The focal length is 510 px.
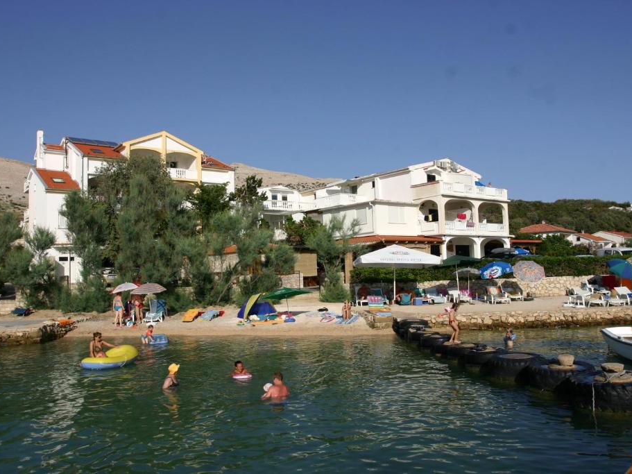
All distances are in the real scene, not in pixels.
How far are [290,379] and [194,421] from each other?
3776mm

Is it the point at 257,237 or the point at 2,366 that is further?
the point at 257,237

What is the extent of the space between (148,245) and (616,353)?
2356 cm

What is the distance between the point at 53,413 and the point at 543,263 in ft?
99.3

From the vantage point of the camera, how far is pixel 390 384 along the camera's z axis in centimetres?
1397

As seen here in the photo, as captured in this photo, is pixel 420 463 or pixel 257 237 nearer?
pixel 420 463

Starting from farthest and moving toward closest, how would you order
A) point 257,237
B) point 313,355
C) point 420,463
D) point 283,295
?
point 257,237 → point 283,295 → point 313,355 → point 420,463

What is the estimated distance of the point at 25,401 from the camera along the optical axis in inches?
530

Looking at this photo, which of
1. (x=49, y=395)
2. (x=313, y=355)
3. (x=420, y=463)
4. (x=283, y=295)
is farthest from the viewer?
(x=283, y=295)

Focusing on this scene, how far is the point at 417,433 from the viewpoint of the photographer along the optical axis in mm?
10264

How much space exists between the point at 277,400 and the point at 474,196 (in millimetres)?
33944

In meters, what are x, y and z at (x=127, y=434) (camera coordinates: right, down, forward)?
(-3.91, 4.10, 10.74)

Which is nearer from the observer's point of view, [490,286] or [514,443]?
[514,443]

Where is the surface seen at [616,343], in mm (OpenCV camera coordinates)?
(9690, 3447, 16448)

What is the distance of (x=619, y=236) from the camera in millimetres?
78098

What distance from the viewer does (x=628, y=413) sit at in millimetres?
10625

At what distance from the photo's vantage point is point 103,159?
40.9 m

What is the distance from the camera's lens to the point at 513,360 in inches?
550

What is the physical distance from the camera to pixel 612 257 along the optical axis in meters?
34.0

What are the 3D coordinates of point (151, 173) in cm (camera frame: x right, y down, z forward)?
(-1225, -475, 3859)

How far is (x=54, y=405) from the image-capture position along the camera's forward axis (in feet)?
42.8

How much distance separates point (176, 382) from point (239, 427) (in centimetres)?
399

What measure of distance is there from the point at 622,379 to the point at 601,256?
28.6 metres
